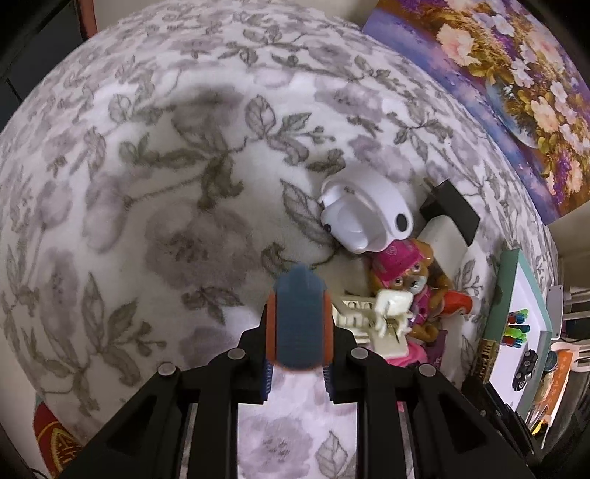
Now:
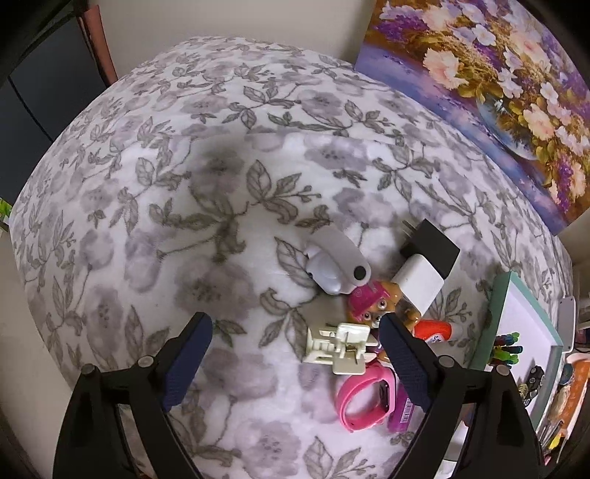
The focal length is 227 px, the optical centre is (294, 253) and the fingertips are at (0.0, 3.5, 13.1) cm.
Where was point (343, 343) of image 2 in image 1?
[382, 316]
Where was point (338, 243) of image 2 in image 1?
[376, 182]
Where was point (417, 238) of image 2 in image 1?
[441, 198]
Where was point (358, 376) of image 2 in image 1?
[398, 357]
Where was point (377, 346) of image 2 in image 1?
[411, 318]
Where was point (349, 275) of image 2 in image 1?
[390, 223]
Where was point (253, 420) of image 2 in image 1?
[255, 419]
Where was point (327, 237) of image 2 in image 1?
[360, 174]
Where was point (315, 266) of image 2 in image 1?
[333, 216]
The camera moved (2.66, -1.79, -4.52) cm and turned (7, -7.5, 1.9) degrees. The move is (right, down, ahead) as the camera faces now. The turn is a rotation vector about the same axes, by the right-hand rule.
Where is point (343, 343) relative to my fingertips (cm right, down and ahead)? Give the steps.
Same point in image 1: (382, 316)
Lens distortion: small
Corrected for the turn = (382, 316) rotated by (-7, 7.5, -1.9) degrees = (426, 349)
Disparity in x = 426 - 343 = 83 px
Pixels from centre = 426 - 294 = 132 px
Depth = (focal length * move right - pixels from centre * move ahead) / disparity = (227 * 2.66 - 132 * (-4.52)) / 83 = (603.82 - (-596.64)) / 83 = 1200.46 / 83 = 14.5 cm
Right of the camera ~ 3.4 cm
Down from the camera ~ 6.2 cm
From the fingertips = (right, down, depth) - fingertips = (3.4, 6.2, 14.5) - (0.0, 3.5, 13.1) = (3.4, 2.7, 1.4) cm
Between the fingers? no
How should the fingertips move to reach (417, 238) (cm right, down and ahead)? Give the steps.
Same point in image 1: (441, 198)
Lens distortion: too large to triangulate
Depth ~ 18.6 cm
Right of the camera ~ 11.3 cm
Down from the camera ~ -1.4 cm
From the fingertips = (right, down, depth) - fingertips = (11.3, -1.4, 18.6) - (0.0, 3.5, 13.1) = (11.3, -4.9, 5.5) cm
Between the fingers? no
